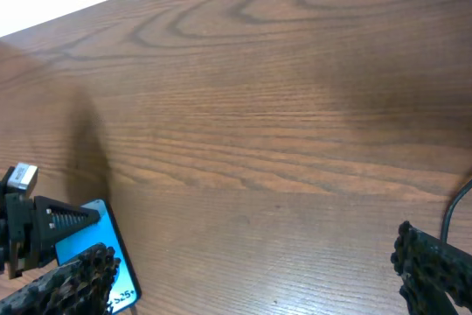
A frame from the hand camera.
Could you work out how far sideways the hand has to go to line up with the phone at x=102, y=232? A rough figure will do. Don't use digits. left: nineteen centimetres
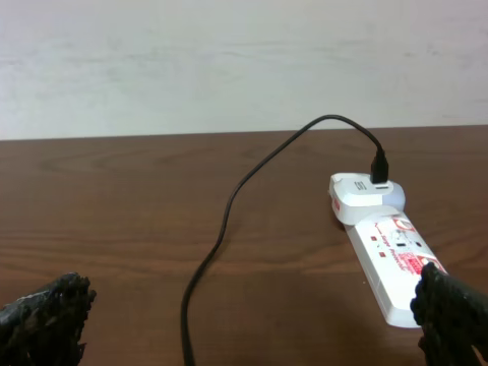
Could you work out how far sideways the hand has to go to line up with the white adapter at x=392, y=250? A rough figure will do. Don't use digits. right: fourteen centimetres
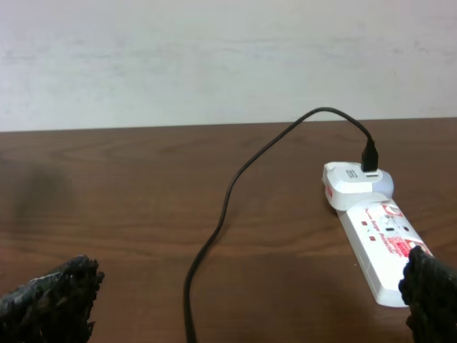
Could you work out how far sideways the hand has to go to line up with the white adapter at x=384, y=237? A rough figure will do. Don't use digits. right: fourteen centimetres
